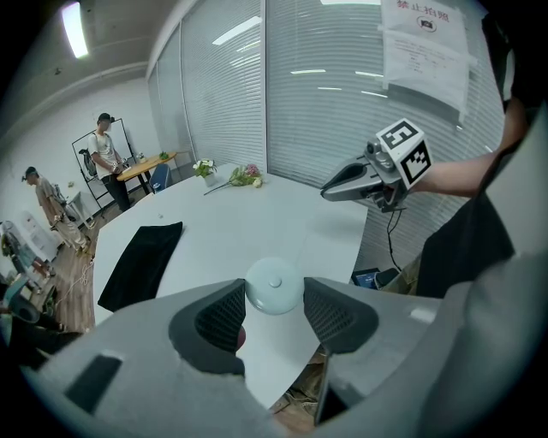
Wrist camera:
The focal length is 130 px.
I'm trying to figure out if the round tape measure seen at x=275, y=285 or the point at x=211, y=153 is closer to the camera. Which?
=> the round tape measure seen at x=275, y=285
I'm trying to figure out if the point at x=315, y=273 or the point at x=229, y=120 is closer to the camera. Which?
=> the point at x=315, y=273
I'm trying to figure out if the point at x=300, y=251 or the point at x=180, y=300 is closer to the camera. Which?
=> the point at x=180, y=300
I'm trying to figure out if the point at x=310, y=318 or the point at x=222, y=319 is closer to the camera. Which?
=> the point at x=222, y=319
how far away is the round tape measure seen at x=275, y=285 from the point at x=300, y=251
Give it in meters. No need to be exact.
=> 0.25m
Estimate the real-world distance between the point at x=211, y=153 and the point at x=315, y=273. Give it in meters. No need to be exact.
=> 1.30m
